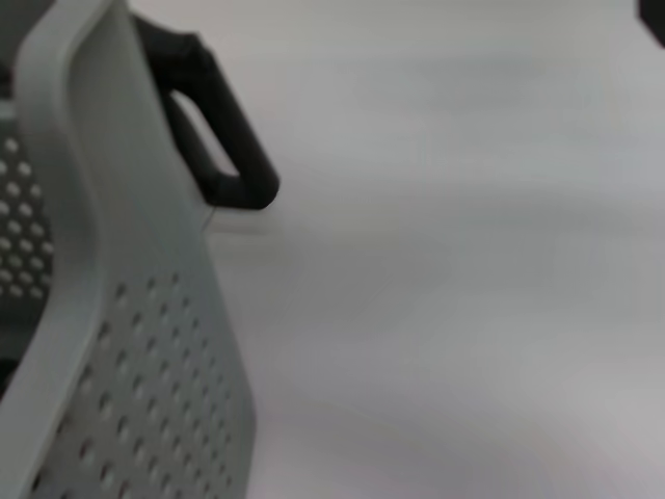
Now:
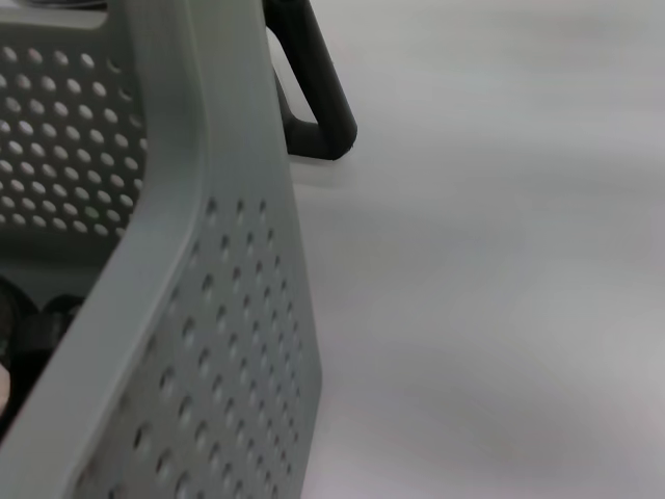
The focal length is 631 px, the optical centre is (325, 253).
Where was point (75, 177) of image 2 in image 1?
[8, 246]
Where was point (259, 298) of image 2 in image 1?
[178, 361]
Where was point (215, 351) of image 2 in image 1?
[134, 417]
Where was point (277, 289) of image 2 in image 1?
[198, 348]
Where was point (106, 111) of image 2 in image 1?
[32, 188]
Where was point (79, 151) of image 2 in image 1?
[10, 223]
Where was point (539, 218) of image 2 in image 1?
[451, 252]
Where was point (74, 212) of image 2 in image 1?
[9, 278]
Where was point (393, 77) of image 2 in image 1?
[315, 124]
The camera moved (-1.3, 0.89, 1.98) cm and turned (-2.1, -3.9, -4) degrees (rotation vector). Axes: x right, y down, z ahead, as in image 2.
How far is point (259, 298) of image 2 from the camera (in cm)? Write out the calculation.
In image 1: (178, 361)
Lens distortion: small
With the camera's turn undone = (178, 361) rotated by (2.1, 3.9, 4) degrees = (217, 327)
Parallax in x = 217 - 259 = -42 px
Pixels from centre = 217 - 325 = -108 px
Depth = (focal length * move right - pixels from centre * move ahead) / parallax = (631 * (-1.3) - (-108) * 1.98) / (-42) = (-820.3 - (-213.84)) / (-42) = -606.46 / (-42) = 14.4 cm
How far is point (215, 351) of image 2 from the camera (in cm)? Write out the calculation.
In image 1: (134, 417)
Lens distortion: small
With the camera's turn undone = (134, 417) rotated by (2.1, 3.9, 4) degrees = (172, 378)
Parallax in x = 172 - 215 = -43 px
Pixels from centre = 172 - 325 = -153 px
Depth = (focal length * move right - pixels from centre * move ahead) / parallax = (631 * (-1.3) - (-153) * 1.98) / (-43) = (-820.3 - (-302.94)) / (-43) = -517.36 / (-43) = 12.0 cm
